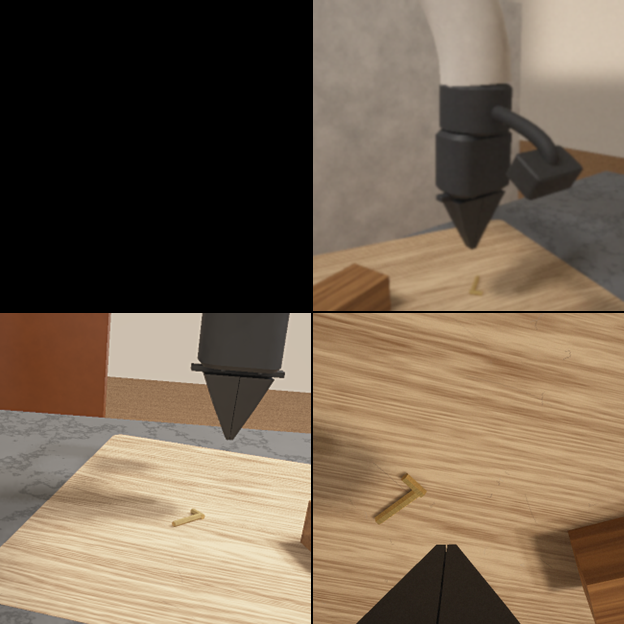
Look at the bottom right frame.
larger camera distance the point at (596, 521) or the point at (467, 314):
The point at (596, 521).
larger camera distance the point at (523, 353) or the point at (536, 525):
The point at (536, 525).
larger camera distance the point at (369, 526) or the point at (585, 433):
The point at (369, 526).
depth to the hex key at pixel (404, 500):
0.21m.
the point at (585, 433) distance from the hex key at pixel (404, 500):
0.11m.
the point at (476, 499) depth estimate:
0.21m.
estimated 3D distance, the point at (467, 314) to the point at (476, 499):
0.10m.
